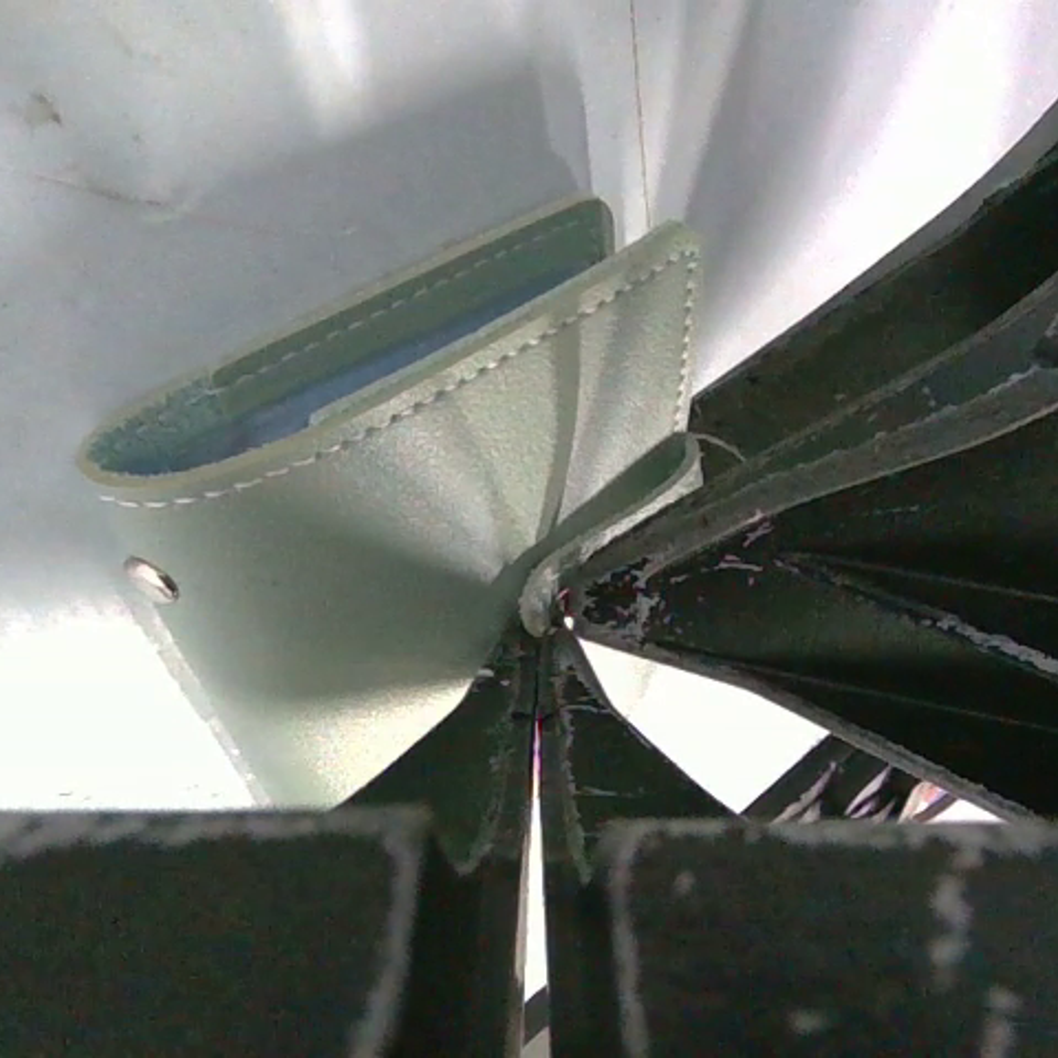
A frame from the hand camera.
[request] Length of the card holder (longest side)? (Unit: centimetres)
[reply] 8.0 cm
